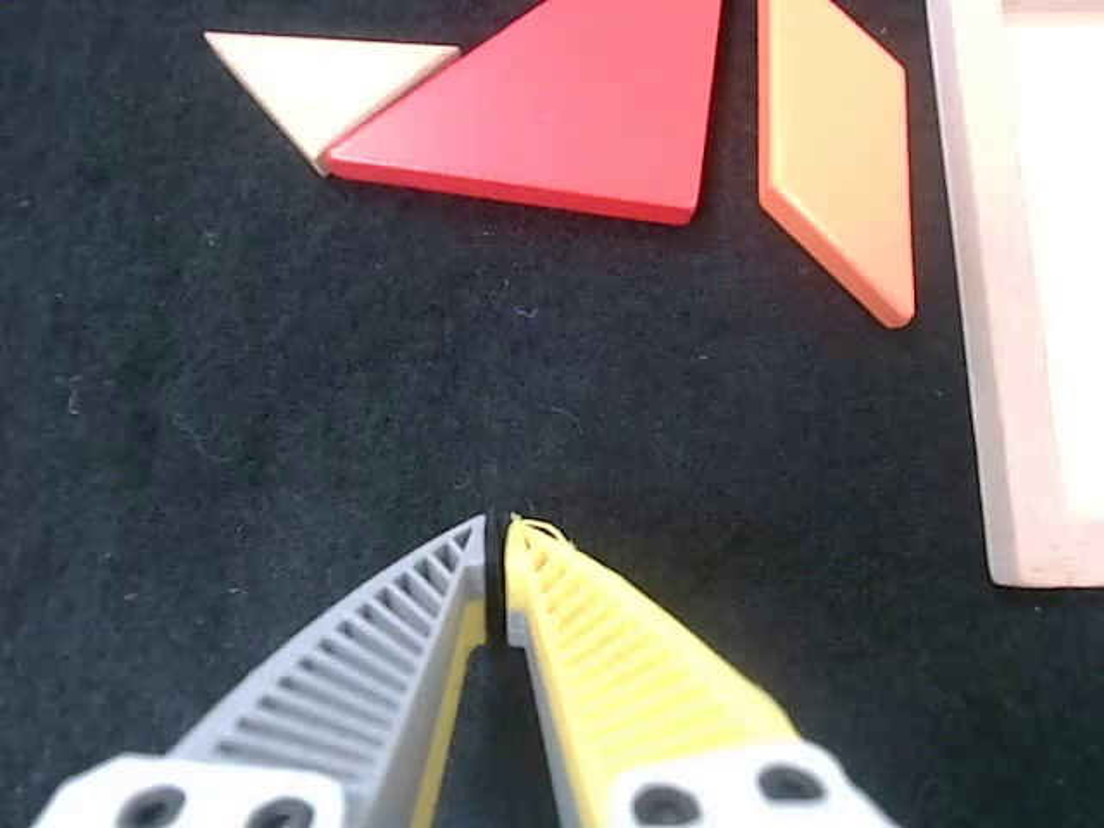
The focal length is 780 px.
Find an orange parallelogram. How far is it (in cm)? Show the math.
Position in the image: (832, 145)
Edge pixels: (758, 166), (908, 160)
Size in pixels = √((908 - 758)² + (166 - 160)²) = 150 px
Actual size ≈ 2.8 cm
Depth = focal length · actual size / size in pixels = 780 · 2.8 / 150 = 14.6 cm
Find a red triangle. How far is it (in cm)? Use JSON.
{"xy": [587, 104], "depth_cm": 15.2}
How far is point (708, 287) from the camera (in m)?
0.148
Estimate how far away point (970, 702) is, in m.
0.138
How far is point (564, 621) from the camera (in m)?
0.105
